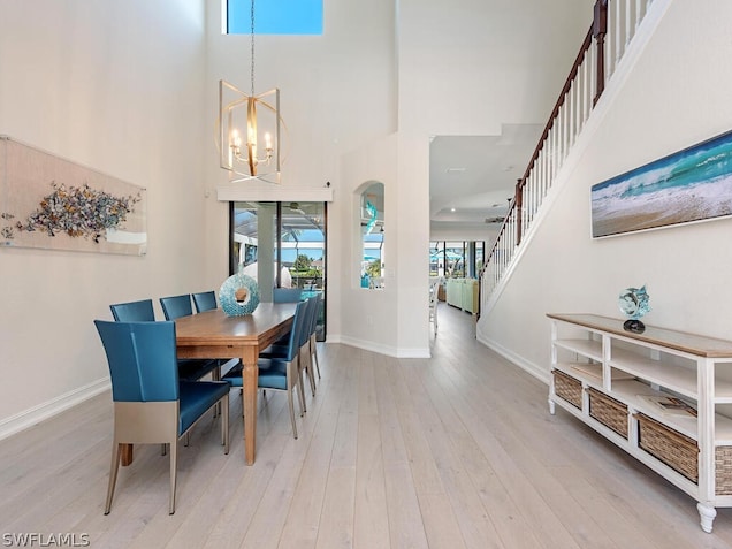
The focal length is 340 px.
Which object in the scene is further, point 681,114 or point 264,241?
point 264,241

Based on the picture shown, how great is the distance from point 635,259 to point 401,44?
3.98 m

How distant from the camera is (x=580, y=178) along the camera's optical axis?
3.07 meters

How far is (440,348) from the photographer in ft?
16.9

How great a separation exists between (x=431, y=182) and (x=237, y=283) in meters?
5.03

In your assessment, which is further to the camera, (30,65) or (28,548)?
(30,65)

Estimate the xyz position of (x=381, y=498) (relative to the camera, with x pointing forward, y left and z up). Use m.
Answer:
(1.76, -0.08, -1.15)

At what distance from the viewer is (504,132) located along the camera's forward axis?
484 centimetres

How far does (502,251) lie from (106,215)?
477 centimetres

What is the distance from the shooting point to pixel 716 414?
182 centimetres

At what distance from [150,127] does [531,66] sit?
16.1 ft

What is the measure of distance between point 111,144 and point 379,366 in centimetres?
371

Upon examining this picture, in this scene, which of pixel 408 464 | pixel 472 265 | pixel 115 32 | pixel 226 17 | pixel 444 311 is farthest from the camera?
pixel 472 265

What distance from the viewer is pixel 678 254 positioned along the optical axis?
2.08 meters

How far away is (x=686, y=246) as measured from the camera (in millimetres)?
2028

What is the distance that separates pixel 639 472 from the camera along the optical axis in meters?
1.97

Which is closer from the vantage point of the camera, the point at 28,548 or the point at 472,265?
the point at 28,548

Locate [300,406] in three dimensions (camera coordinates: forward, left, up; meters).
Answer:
(2.81, 0.53, -1.08)

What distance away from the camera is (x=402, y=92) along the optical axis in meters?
4.63

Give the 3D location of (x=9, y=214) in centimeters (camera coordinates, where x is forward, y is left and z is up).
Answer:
(249, 256, 43)

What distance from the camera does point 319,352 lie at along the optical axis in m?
4.85

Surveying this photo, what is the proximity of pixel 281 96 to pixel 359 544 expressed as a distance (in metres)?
5.96

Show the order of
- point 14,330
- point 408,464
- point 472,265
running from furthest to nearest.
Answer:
point 472,265 → point 14,330 → point 408,464
